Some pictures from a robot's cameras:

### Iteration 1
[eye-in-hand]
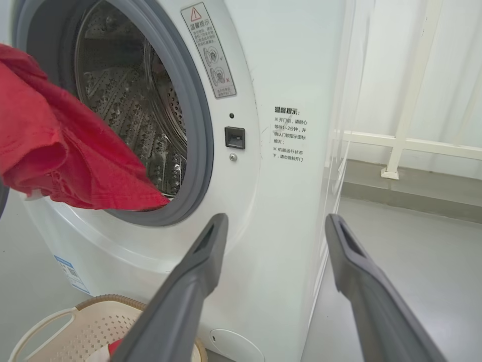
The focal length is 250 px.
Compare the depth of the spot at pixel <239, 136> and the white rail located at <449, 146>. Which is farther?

white rail located at <449, 146>

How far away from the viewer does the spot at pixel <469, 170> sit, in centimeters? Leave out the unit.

102


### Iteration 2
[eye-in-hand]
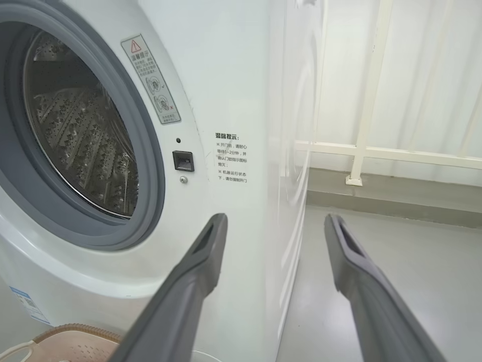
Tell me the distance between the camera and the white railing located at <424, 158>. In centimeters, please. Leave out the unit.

101


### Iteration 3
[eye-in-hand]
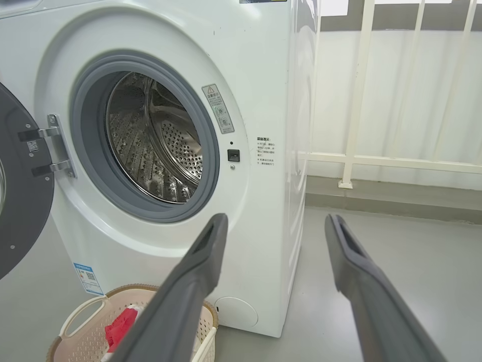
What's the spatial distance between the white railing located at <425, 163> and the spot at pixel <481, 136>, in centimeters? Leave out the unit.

28

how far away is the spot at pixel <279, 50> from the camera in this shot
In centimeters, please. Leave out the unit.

36

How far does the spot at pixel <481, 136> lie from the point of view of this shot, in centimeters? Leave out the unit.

108


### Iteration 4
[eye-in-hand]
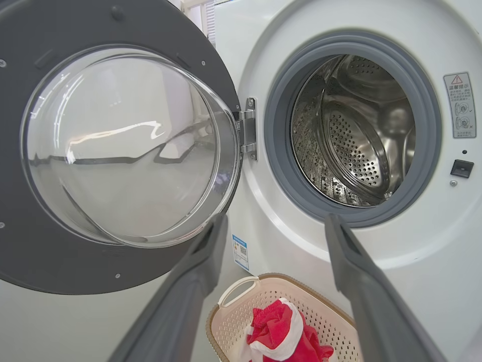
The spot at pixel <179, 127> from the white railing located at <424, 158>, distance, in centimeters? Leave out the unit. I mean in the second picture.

114

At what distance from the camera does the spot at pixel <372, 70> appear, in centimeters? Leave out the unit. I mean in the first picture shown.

103

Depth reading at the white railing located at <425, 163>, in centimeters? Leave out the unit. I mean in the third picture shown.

116

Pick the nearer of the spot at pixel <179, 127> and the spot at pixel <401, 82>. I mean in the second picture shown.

spot at pixel <179, 127>

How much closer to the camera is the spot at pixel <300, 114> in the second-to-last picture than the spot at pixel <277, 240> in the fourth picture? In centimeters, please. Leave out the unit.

11

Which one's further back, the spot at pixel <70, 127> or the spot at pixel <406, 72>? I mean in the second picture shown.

spot at pixel <406, 72>

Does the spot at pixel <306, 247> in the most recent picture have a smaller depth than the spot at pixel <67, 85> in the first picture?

No.

